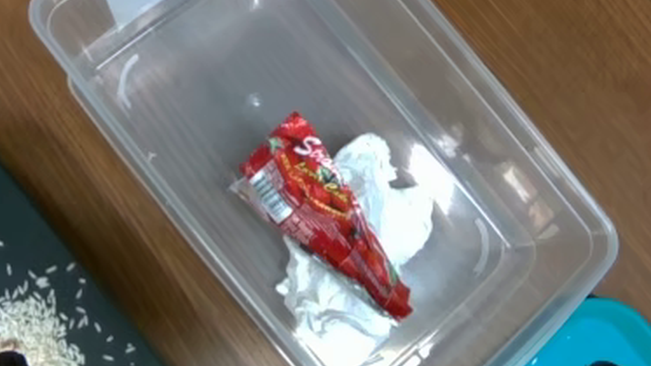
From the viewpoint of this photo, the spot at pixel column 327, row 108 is 41.7 cm away.
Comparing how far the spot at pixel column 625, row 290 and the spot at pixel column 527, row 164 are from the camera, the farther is the spot at pixel column 625, row 290.
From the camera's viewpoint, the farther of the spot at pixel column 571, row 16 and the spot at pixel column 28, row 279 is the spot at pixel column 571, row 16.
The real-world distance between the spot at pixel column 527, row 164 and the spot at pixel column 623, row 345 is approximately 18.4 cm.
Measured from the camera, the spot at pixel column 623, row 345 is 42.7 cm away.
